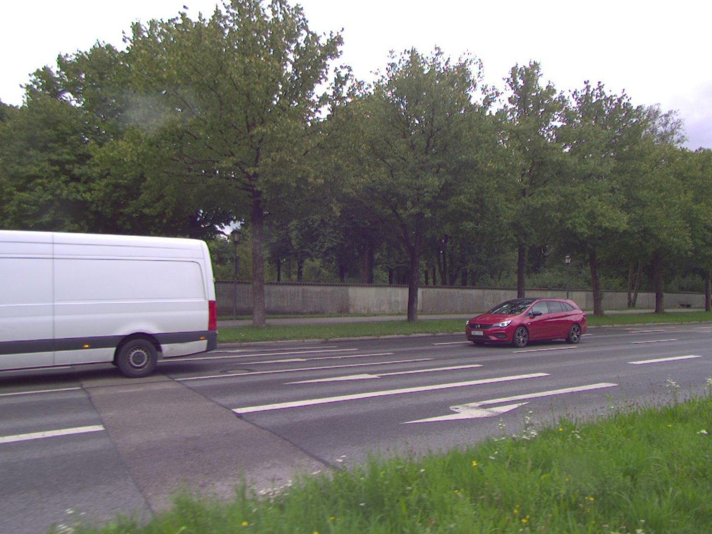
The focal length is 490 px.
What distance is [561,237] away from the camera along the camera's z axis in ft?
97.9

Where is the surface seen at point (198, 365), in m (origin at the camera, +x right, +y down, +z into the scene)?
(-3.24, 1.94, 9.81)

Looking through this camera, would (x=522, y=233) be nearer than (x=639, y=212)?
Yes

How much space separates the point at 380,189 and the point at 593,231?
46.9 feet

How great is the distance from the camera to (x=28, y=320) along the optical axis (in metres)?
7.88

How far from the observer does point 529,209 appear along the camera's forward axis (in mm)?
26290

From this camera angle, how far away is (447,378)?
872 cm

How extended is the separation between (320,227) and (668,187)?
25.3 meters

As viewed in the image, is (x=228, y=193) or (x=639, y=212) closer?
(x=228, y=193)

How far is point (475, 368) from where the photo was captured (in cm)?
1000

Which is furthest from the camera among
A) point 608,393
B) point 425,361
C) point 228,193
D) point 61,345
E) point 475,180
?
point 475,180

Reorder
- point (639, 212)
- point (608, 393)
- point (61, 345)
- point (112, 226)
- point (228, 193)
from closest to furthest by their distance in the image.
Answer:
point (608, 393) < point (61, 345) < point (228, 193) < point (112, 226) < point (639, 212)

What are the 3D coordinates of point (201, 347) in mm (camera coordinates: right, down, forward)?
(-3061, 1530, 9496)

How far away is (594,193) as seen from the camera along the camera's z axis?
28573 millimetres

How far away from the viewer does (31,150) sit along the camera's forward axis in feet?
66.2

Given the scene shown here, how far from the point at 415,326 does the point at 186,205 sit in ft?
34.7

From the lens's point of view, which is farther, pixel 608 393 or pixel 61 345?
pixel 61 345

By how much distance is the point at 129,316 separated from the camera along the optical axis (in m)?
8.75

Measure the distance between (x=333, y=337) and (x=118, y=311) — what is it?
9.68m

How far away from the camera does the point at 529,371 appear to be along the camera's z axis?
9.49 metres

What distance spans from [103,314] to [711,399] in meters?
8.87

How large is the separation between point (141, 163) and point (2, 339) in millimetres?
9901

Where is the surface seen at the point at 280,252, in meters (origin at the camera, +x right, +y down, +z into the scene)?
(-8.41, -1.61, 54.32)
